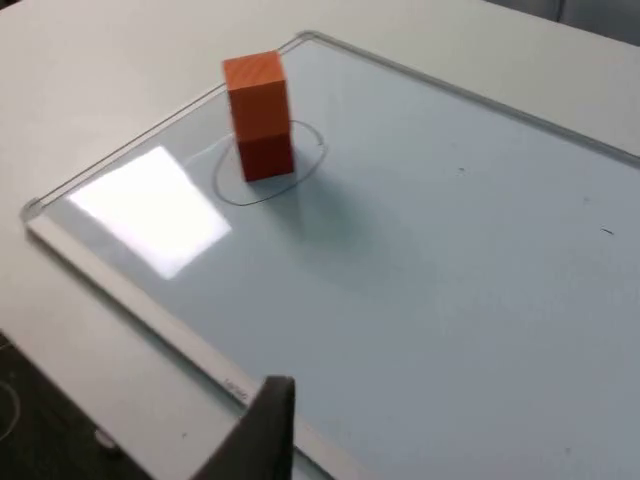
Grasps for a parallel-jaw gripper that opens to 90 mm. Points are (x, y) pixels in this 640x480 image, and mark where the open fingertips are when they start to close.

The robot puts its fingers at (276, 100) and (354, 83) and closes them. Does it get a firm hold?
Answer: No

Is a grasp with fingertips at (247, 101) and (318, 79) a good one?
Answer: No

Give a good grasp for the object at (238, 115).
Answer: [[217, 107], [298, 94]]

